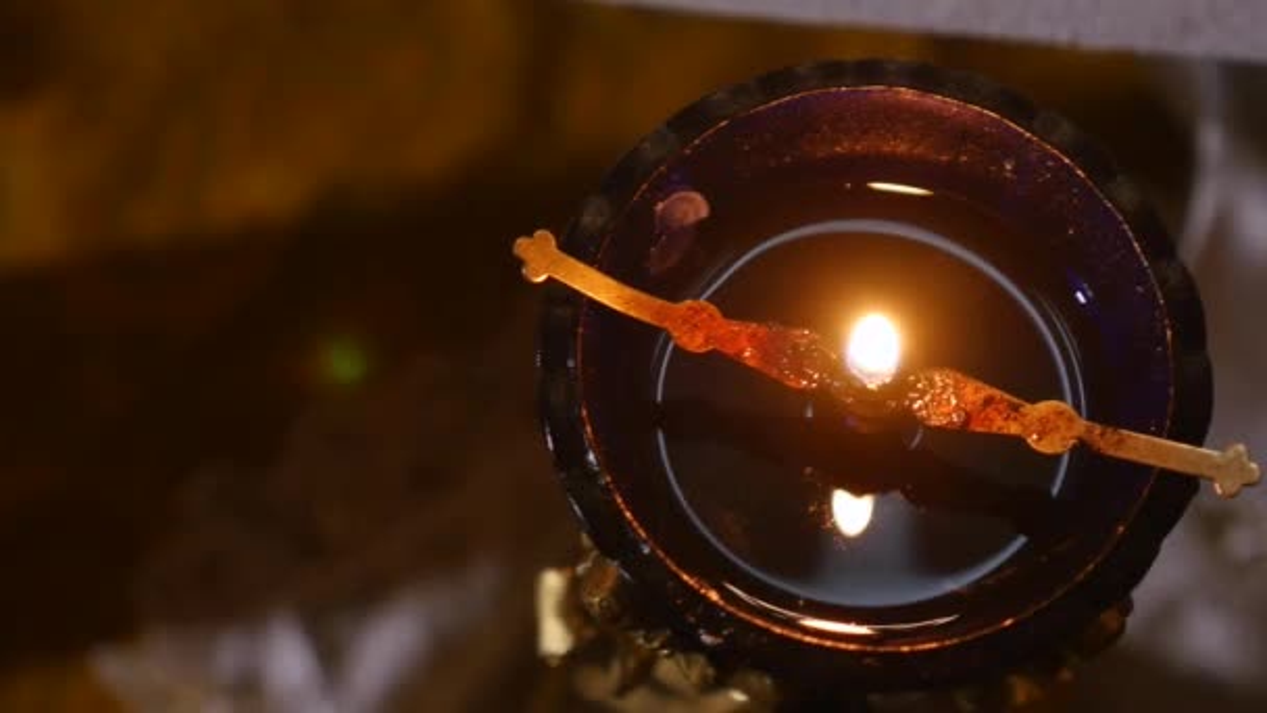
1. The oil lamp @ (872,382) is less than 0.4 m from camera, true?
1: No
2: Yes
2
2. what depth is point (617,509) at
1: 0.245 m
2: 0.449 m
1
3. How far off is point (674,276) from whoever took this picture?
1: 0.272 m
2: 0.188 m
1
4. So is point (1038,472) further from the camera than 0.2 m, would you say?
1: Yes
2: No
1
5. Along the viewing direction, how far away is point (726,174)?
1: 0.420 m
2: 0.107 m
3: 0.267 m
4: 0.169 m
3
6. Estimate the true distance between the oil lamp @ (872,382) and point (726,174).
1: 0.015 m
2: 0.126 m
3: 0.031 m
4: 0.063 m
3
